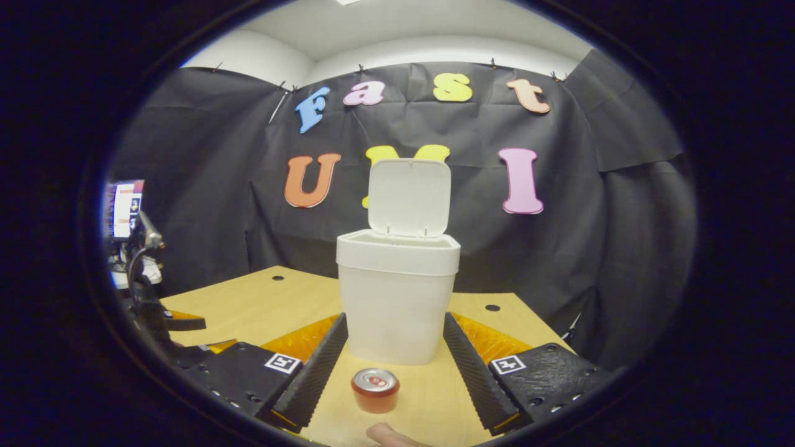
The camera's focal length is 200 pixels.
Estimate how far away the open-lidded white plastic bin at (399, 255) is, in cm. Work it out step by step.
True size: about 18.8 cm
Edges: (336, 261), (458, 261)
Size in the image = 458 - 336 = 122 px
Distance from the camera = focal length * true size / size in the image = 200 * 18.8 / 122 = 30.8 cm
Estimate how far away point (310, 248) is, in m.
0.85
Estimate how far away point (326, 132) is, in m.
0.86
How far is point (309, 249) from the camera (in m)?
0.85
